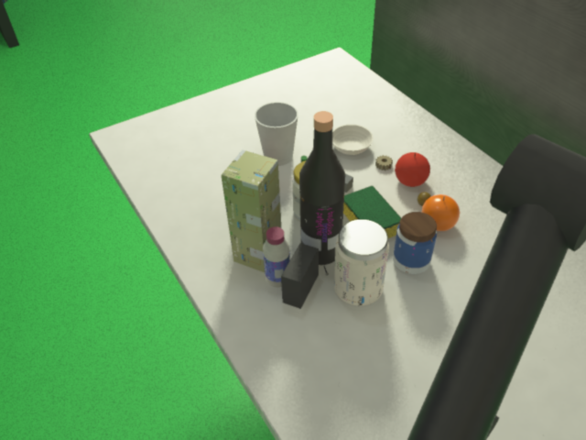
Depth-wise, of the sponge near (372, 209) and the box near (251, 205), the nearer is the box.
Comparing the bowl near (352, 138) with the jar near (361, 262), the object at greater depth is the bowl.
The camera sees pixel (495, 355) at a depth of 37.5 cm.
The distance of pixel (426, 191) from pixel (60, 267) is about 160.3 cm.
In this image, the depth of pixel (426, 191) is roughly 118.6 cm.
